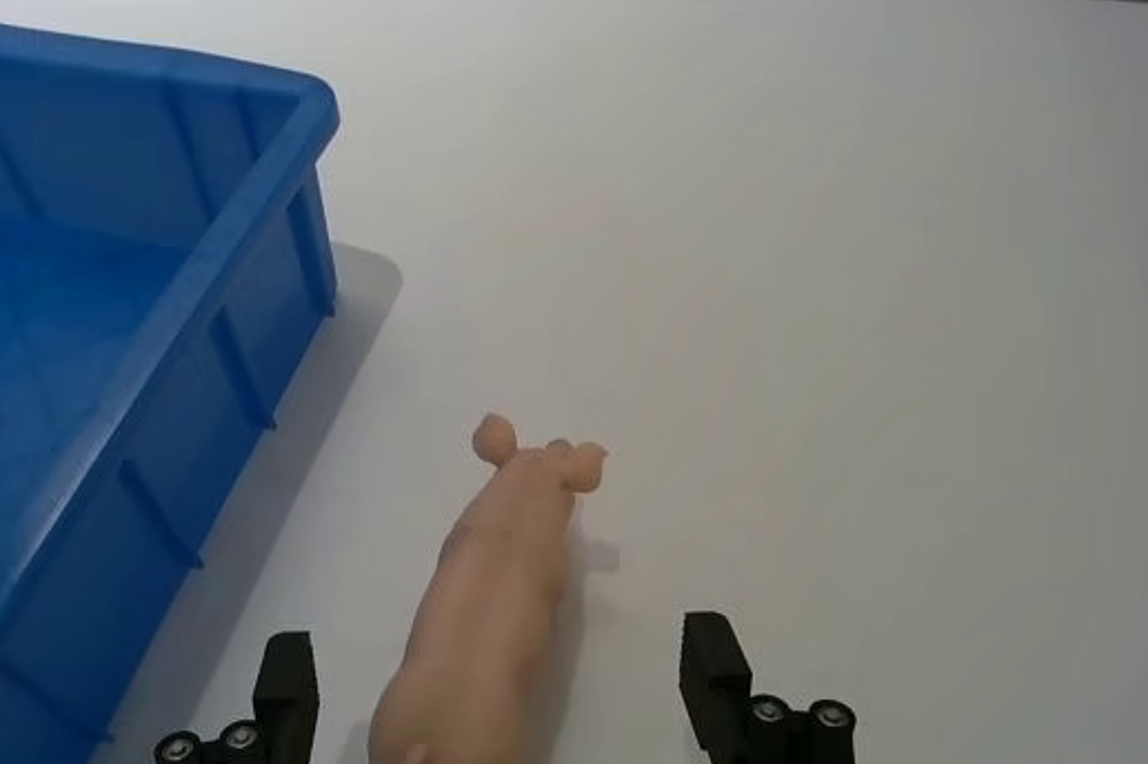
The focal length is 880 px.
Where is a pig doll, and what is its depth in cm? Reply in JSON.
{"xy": [449, 736], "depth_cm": 16.1}
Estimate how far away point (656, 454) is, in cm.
25.6
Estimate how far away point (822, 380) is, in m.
0.270
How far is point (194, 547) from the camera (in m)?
0.228
